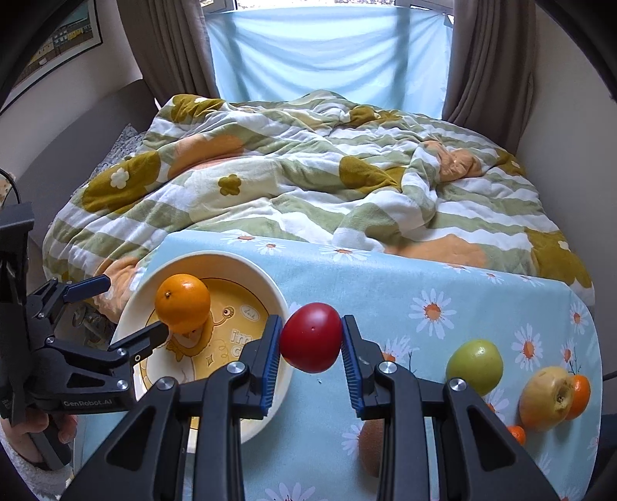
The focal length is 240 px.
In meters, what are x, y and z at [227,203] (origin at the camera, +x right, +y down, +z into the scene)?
(-0.222, -0.164, 0.601)

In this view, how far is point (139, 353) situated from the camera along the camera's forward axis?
0.116 m

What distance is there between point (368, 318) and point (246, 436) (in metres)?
0.156

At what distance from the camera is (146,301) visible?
22.4 centimetres

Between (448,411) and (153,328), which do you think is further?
(153,328)

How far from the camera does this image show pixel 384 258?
0.271m

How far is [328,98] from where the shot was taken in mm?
908

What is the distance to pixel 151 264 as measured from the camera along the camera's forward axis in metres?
0.280

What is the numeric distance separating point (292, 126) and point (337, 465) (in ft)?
2.850

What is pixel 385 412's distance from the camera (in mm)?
62

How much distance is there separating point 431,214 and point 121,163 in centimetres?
99.3

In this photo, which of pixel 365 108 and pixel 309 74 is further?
pixel 309 74

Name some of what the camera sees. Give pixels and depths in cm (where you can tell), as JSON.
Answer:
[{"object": "rumpled quilt", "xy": [309, 174], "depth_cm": 60.0}, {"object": "yellowish apple", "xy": [547, 398]}, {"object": "red fruit", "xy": [311, 336], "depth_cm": 9.9}, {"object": "green apple", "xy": [475, 366], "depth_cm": 14.4}]

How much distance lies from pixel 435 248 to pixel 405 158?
361 millimetres

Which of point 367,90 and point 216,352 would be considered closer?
point 216,352

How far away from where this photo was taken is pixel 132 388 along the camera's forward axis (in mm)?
87

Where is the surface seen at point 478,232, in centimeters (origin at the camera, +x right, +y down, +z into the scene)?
(41.7, -7.7, 47.3)

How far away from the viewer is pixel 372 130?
78.4 cm
